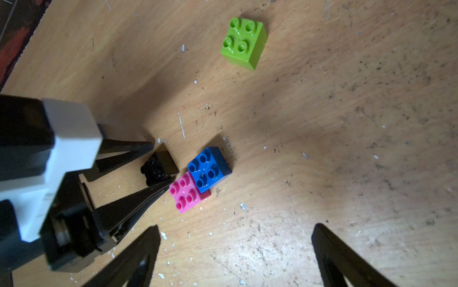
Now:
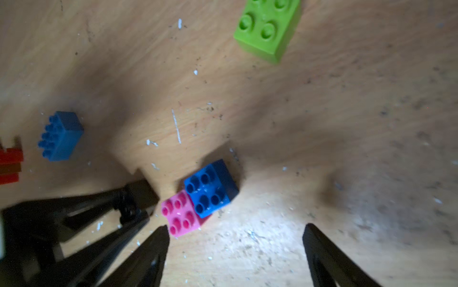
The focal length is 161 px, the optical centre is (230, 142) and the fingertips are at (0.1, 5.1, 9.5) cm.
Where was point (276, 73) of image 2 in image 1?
[254, 76]
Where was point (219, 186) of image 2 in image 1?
[215, 164]
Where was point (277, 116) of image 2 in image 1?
[257, 108]
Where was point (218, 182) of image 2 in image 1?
[213, 161]
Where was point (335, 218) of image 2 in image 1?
[307, 182]
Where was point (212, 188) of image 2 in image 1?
[208, 166]
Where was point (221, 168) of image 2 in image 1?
[216, 152]
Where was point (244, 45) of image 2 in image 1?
[228, 57]
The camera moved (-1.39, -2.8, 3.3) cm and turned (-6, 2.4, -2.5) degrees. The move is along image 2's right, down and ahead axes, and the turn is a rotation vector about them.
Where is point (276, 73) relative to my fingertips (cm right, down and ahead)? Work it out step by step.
Match in image 1: (254, 76)
Lens distortion: small
Corrected for the turn = (254, 76) rotated by (6, -2.4, 2.5) degrees = (252, 57)
Parallax in x = 252 − 276 = -24 px
Pixels from centre = 252 − 230 = 22 px
Depth = (focal length × move right − pixels from centre × move ahead) / parallax = (161 × (-1.39) − 22 × 3.3) / (-24) = (-223.79 − 72.6) / (-24) = -296.39 / (-24) = 12.3 cm
Right of the camera ≈ 3.5 cm
Down from the camera ≈ -4.9 cm
From the fingertips = (right, down, depth) − fingertips = (3.5, -4.9, 12.3) − (0.1, 5.1, 9.5) = (3.4, -10.0, 2.8) cm
Would closing now pinch that exact spot? no
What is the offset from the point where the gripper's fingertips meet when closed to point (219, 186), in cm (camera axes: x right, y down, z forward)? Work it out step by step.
Match in image 1: (215, 164)
Lens distortion: small
Corrected for the turn = (215, 164) rotated by (6, -2.4, 2.5) degrees = (208, 146)
Parallax in y = 146 − 186 = -40 px
Pixels from centre = 146 − 142 = 4 px
Depth = (focal length × move down − pixels from centre × move ahead) / parallax = (161 × (-2.8) − 4 × 3.3) / (-40) = (-450.8 − 13.2) / (-40) = -464 / (-40) = 11.6 cm
Right of the camera ≈ -0.8 cm
Down from the camera ≈ 3.0 cm
From the fingertips = (right, down, depth) − fingertips = (-0.8, 3.0, 11.6) − (0.1, 5.1, 9.5) = (-0.9, -2.1, 2.1) cm
Would closing now pinch that exact spot? no
